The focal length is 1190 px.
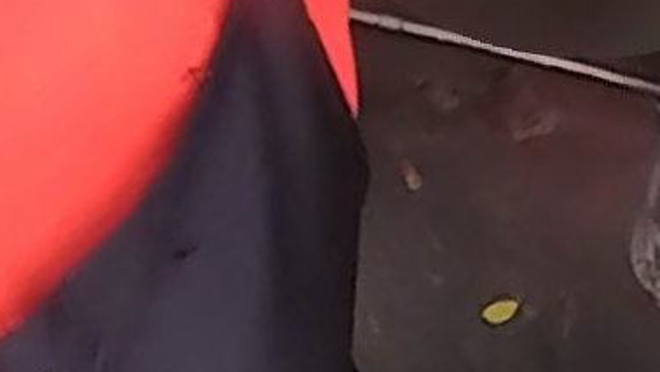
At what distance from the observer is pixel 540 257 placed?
69.05 inches

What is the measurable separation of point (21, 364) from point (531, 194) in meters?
1.658

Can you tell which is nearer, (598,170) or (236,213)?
(236,213)

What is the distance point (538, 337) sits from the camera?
1.691 metres

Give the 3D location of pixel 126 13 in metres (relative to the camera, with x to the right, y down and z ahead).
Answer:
(-0.036, -0.030, 0.209)

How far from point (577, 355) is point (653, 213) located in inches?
8.85

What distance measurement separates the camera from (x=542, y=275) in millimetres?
1740

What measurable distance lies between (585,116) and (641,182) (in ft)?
0.448

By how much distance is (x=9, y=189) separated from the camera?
0.202 metres

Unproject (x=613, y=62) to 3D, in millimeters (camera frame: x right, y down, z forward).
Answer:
(425, -186, 1791)

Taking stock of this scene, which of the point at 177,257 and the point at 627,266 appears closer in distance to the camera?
the point at 177,257

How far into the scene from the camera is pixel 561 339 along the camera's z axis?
5.554 ft

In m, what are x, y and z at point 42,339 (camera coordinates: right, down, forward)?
(-0.045, 0.024, 0.188)

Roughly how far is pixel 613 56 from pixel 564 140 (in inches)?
5.81

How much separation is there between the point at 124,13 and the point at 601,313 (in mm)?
1587

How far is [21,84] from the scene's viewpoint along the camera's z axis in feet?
0.660

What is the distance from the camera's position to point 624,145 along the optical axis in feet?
5.953

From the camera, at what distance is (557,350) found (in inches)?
66.19

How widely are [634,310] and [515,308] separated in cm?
17.6

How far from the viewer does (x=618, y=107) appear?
5.969 feet

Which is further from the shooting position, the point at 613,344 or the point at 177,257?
the point at 613,344
